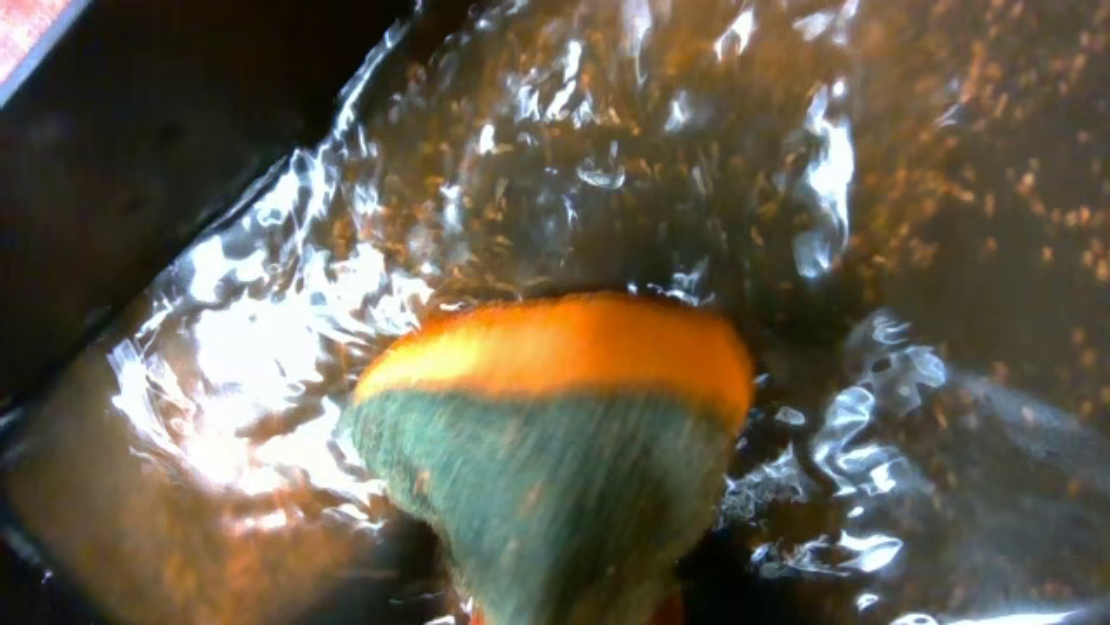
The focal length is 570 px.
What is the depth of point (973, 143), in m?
0.077
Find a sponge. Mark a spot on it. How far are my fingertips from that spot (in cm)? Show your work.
Where the fingertips would meet: pixel (550, 513), depth ≈ 9.5 cm
Sponge: pixel (541, 422), depth ≈ 7.3 cm
Ahead = object depth − fingertip depth = 7.3 − 9.5 = -2.2 cm
Right of the fingertips ≈ -0.1 cm
Down from the fingertips ≈ -2.0 cm
Distance = √(ahead² + right² + down²) = √((-2.2)² + (-0.1)² + (-2.0)²) = 3.0 cm
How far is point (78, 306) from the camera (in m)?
0.096
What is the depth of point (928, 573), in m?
0.094
